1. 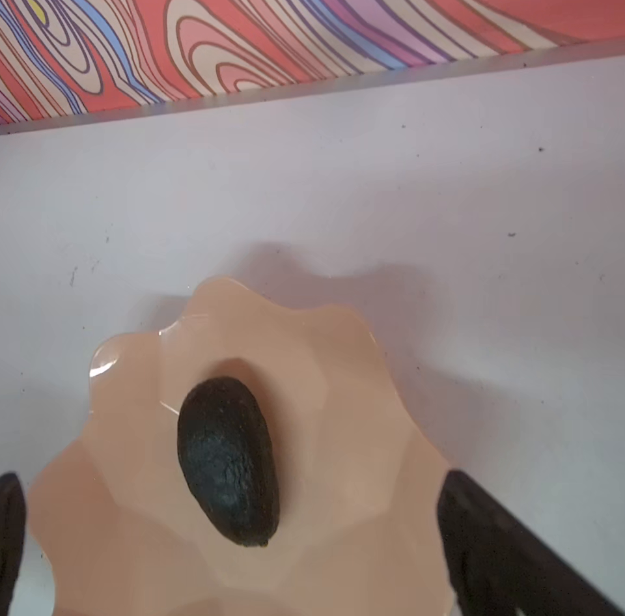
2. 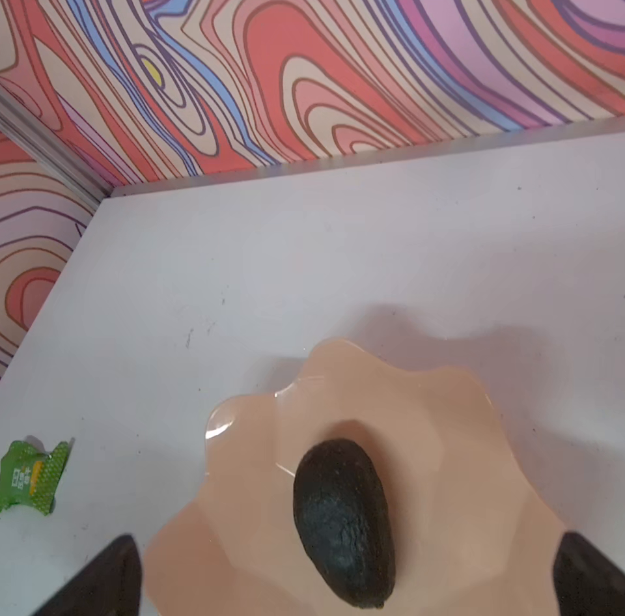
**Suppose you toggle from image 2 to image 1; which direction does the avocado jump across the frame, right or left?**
left

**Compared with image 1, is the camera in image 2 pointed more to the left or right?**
left

